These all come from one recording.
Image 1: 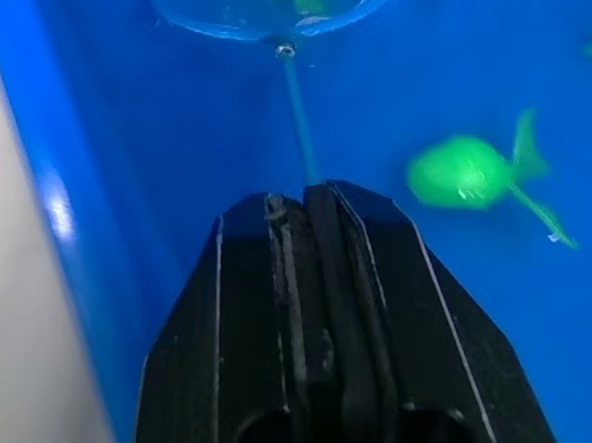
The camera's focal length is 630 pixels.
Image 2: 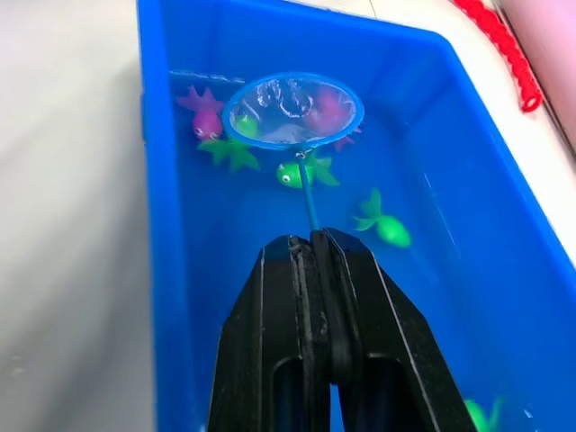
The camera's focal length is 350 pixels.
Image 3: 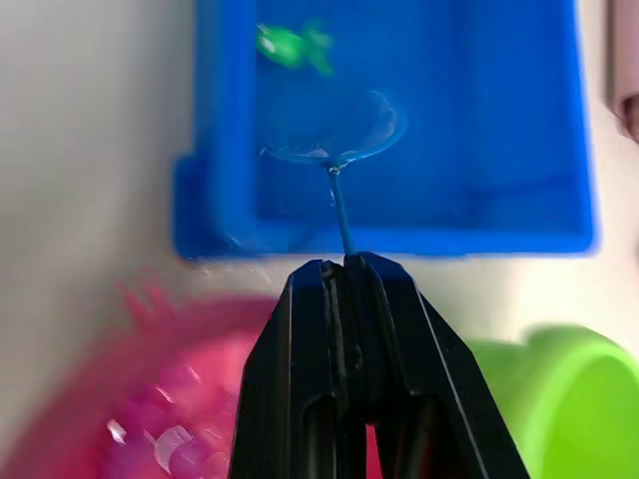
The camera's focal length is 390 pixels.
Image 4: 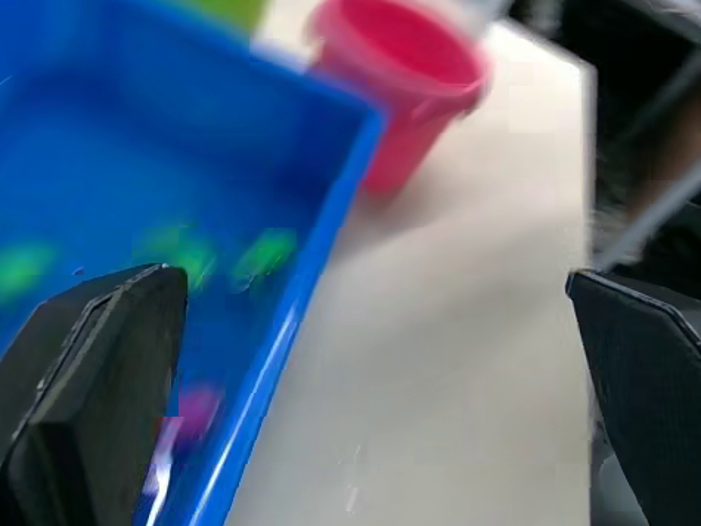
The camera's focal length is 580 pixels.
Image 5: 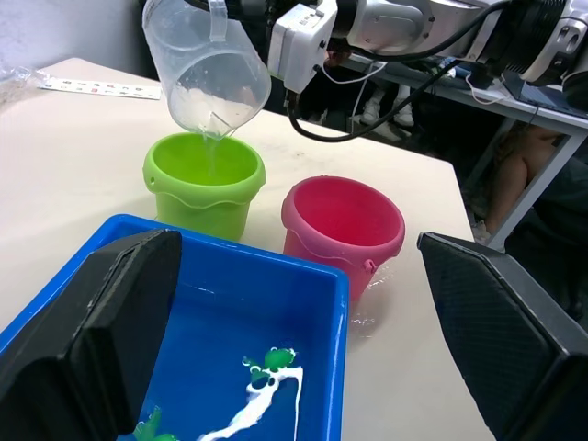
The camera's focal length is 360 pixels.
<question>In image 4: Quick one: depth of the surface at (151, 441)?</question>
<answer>about 80 mm</answer>
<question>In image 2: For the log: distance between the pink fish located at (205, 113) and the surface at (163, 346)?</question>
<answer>about 141 mm</answer>
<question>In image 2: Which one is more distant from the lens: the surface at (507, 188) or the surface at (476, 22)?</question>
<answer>the surface at (476, 22)</answer>
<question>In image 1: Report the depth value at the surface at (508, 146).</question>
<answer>about 167 mm</answer>
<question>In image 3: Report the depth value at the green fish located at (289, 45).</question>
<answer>about 191 mm</answer>
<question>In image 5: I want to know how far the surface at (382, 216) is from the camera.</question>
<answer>about 356 mm</answer>
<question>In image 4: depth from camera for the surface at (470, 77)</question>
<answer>about 388 mm</answer>
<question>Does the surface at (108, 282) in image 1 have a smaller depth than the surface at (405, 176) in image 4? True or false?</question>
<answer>true</answer>
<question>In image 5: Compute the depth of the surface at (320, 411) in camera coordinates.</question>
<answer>about 206 mm</answer>
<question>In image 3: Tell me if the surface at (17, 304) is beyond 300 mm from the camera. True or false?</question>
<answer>false</answer>
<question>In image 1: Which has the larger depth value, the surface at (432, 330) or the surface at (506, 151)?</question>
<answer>the surface at (506, 151)</answer>
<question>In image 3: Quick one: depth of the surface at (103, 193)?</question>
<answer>about 164 mm</answer>
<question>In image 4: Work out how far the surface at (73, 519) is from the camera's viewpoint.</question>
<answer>about 62 mm</answer>
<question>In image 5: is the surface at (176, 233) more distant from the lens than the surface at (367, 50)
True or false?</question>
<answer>false</answer>
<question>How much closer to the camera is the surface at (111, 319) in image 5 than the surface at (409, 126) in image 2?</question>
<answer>201 mm</answer>
